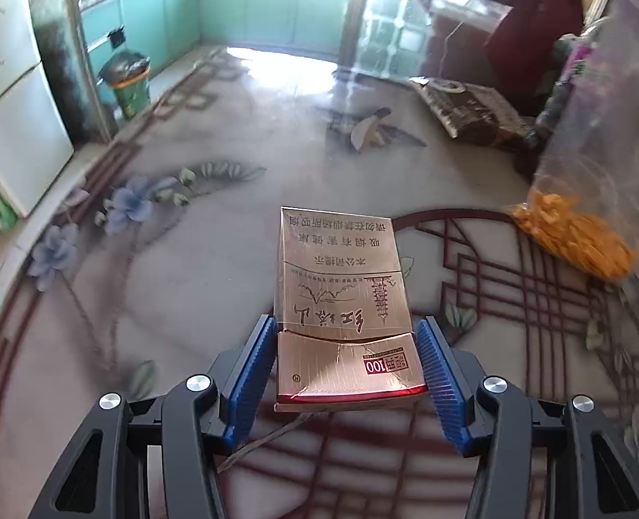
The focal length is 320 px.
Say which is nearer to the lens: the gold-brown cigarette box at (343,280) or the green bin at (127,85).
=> The gold-brown cigarette box.
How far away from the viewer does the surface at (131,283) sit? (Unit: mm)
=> 200 mm.
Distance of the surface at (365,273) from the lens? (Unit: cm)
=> 13.2 cm.
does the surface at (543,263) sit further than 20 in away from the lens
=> No.
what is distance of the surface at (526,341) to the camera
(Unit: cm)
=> 19.9 cm.
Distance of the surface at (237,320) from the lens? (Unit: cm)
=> 19.6 cm.
